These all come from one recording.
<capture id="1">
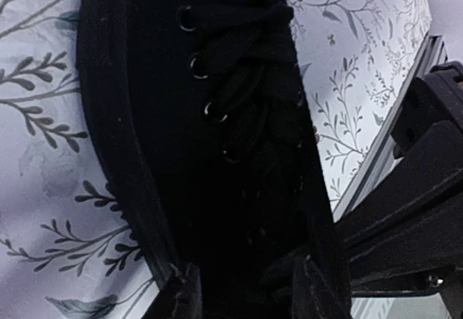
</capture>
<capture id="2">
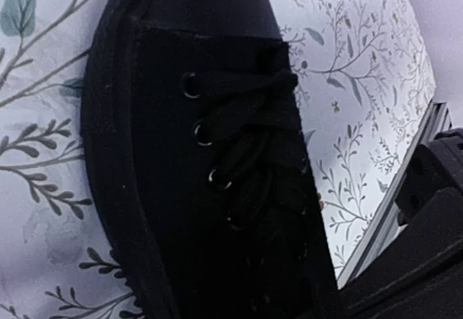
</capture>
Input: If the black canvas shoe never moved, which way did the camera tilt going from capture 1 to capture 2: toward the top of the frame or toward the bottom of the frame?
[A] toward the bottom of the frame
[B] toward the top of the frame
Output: [B] toward the top of the frame
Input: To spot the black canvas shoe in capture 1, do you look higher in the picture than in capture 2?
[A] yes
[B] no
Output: [A] yes
